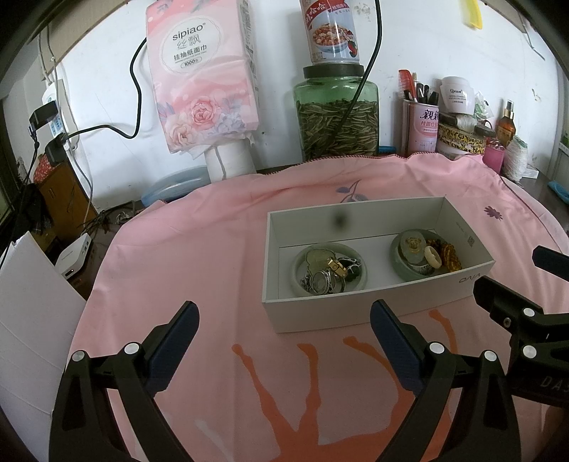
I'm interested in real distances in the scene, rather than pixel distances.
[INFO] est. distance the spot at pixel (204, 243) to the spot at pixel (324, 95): 24 cm
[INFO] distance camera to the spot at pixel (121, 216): 34 cm
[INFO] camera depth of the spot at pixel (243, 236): 24 cm
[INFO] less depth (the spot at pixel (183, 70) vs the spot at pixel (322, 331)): The spot at pixel (322, 331)
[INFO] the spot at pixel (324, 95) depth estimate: 23 cm
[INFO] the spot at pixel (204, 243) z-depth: 24 cm
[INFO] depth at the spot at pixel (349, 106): 23 cm
